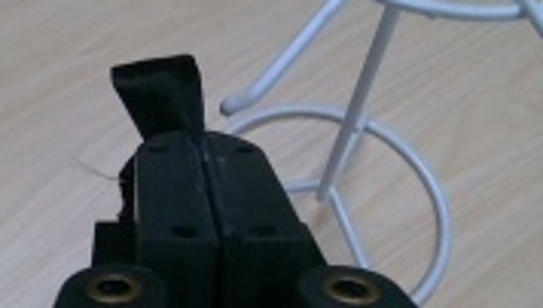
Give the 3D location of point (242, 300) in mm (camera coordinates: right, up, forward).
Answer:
(-4, -19, 87)

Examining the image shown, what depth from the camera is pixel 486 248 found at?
367mm

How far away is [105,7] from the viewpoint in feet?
1.398

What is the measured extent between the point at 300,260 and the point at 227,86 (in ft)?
1.050

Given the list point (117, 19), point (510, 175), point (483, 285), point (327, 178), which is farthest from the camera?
point (117, 19)

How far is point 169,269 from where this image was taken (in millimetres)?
86

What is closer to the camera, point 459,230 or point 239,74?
point 459,230

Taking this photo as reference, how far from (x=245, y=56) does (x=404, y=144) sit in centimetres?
10.9

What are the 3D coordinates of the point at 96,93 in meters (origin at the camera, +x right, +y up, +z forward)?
(-0.105, 0.037, 0.387)

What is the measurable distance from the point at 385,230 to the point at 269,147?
7.7 centimetres

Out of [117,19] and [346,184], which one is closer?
[346,184]

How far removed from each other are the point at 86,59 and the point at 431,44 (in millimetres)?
216

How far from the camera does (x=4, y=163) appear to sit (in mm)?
351

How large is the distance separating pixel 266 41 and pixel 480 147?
140mm

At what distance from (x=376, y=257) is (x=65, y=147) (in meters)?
0.178

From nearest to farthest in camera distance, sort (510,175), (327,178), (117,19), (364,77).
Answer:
(364,77)
(327,178)
(510,175)
(117,19)

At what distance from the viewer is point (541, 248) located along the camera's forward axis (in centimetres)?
37.3

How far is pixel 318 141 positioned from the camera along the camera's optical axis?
389 mm

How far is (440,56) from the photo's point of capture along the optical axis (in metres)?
0.440

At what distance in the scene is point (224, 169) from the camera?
0.113 m

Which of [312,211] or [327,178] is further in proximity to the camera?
[312,211]

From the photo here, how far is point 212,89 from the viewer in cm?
39.9

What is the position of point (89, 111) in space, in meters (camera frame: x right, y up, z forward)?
(-0.106, 0.025, 0.379)
